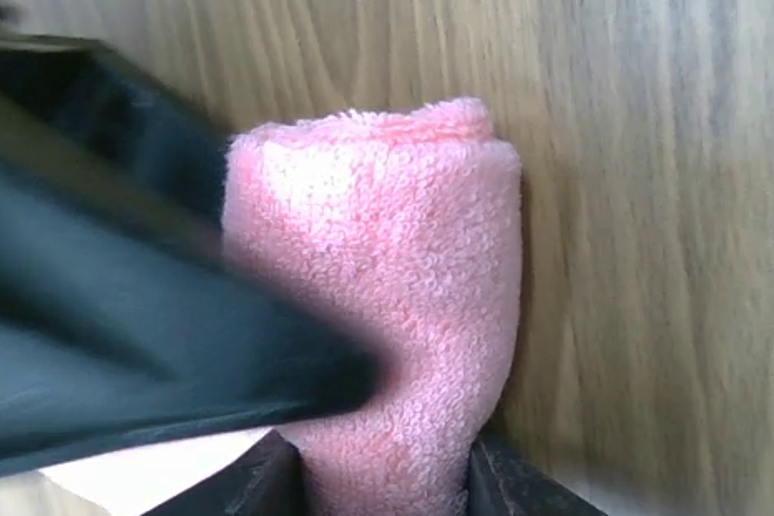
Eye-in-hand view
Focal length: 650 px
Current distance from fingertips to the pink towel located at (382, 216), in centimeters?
6 centimeters

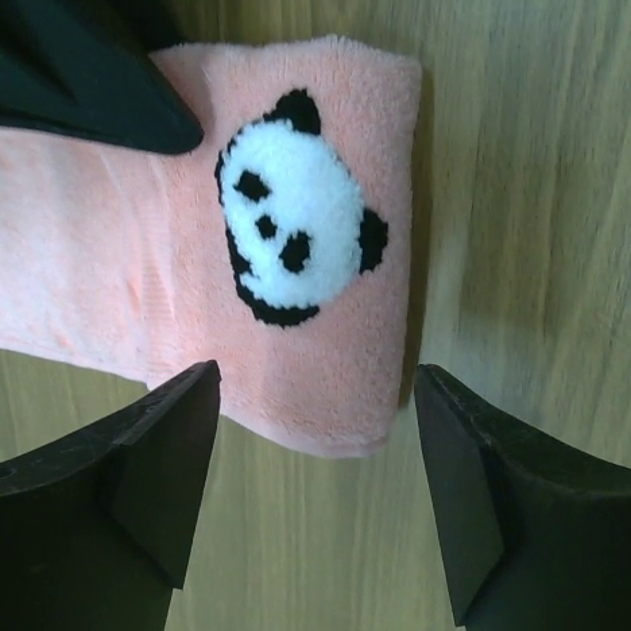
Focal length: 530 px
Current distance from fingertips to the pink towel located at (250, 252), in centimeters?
4 centimeters

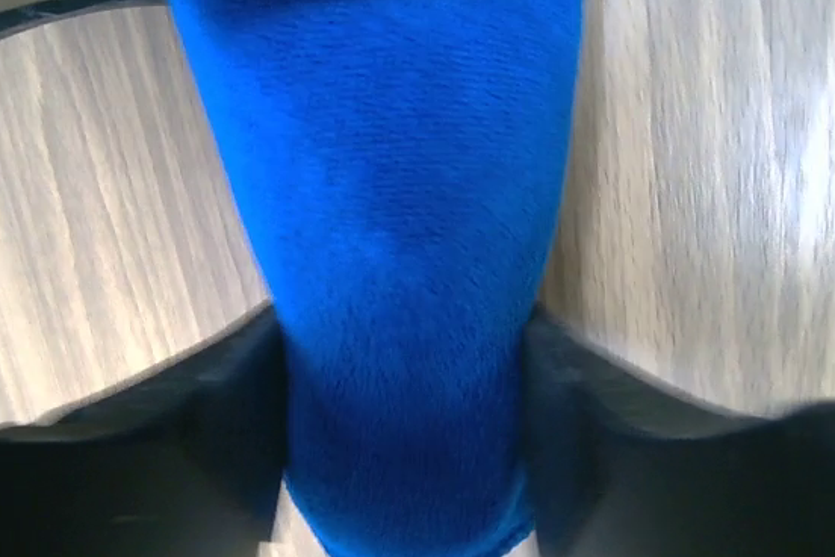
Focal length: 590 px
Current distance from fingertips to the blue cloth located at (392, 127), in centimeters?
6 centimeters

